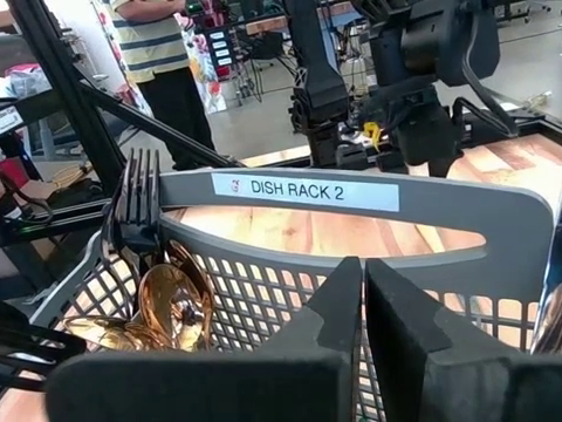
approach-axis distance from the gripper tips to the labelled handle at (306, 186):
0.065 m
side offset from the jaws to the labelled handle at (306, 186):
Left by 0.020 m
